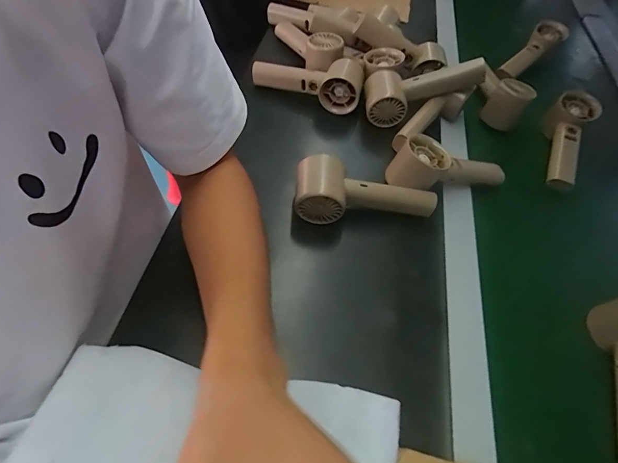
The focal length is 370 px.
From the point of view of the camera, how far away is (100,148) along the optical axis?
249mm

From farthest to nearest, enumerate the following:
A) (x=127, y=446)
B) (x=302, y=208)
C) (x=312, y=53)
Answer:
(x=312, y=53) > (x=302, y=208) > (x=127, y=446)

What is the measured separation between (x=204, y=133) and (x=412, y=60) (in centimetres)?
39.5

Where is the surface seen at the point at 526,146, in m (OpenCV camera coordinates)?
(0.351, -0.136, 0.590)

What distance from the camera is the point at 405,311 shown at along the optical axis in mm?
362

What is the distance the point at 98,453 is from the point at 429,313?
0.30m

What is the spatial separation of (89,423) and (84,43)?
0.26 m

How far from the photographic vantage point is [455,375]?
0.35 meters

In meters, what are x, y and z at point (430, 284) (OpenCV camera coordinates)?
(0.125, 0.055, 0.379)

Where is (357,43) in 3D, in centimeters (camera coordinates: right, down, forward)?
(7.6, -29.1, 56.9)

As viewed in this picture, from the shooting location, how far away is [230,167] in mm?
331

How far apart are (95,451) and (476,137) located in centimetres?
64.9

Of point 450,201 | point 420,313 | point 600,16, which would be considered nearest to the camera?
point 420,313

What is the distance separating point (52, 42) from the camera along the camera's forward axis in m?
0.19

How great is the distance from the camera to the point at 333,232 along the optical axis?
16.43 inches

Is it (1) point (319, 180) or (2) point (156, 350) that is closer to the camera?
(2) point (156, 350)

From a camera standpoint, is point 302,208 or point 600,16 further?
point 600,16

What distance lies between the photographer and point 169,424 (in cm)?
28.3

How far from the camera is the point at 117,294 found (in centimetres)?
35.2

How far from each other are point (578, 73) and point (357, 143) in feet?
1.91

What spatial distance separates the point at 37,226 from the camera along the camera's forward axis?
0.716 feet

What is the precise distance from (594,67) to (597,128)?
17.9cm

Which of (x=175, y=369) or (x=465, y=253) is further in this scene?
(x=465, y=253)
